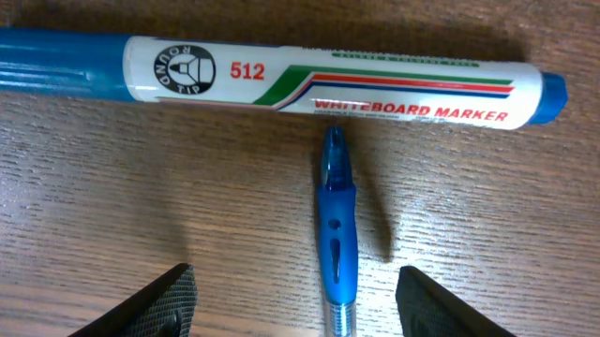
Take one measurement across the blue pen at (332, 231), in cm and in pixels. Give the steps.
Actual size ≈ 1.0 cm
Opposite edges: (319, 232), (355, 231)
Size in pixels = √((355 − 319)² + (232 − 231)²) = 36 px
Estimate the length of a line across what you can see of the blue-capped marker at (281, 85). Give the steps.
Actual size ≈ 1.4 cm
Opposite edges: (280, 110), (284, 46)
Size in pixels = √((284 − 280)² + (110 − 46)²) = 64 px
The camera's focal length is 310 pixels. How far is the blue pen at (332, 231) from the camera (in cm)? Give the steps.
Distance from the camera = focal length × actual size / size in pixels = 310 × 1.0 / 36 = 8.6 cm
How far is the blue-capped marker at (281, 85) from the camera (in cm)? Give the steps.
Distance from the camera = focal length × actual size / size in pixels = 310 × 1.4 / 64 = 6.8 cm
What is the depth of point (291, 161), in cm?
9.0
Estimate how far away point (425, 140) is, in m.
0.088
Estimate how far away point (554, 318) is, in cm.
11.5
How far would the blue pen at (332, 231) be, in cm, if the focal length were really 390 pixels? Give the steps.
Distance from the camera = focal length × actual size / size in pixels = 390 × 1.0 / 36 = 10.8 cm
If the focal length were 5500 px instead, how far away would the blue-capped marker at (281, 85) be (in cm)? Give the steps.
Distance from the camera = focal length × actual size / size in pixels = 5500 × 1.4 / 64 = 120.3 cm
